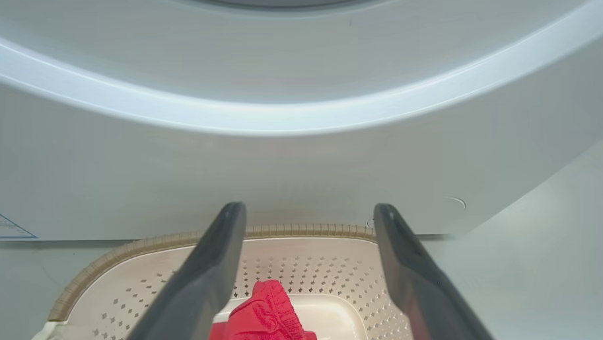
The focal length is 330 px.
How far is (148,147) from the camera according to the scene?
0.612 feet

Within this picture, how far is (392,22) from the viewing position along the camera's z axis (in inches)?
5.82

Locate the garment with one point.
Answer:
(263,337)

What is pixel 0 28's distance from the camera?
13.3 centimetres

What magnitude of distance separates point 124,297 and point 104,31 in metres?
0.20

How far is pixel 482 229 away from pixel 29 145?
1.556 ft

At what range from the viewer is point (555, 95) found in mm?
175

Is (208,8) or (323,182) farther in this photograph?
(323,182)

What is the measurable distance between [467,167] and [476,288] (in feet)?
0.72

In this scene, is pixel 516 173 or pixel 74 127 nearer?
pixel 74 127

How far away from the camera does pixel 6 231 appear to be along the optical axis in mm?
278

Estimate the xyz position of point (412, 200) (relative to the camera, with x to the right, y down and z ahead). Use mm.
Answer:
(100, 27, 287)

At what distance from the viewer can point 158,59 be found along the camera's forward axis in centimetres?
15.7

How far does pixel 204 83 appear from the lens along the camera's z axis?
0.562 feet

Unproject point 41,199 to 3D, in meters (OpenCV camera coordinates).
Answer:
(-0.183, 0.021, 0.230)

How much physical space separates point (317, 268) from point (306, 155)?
121 mm

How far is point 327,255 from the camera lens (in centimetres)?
26.8

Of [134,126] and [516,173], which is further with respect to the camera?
[516,173]
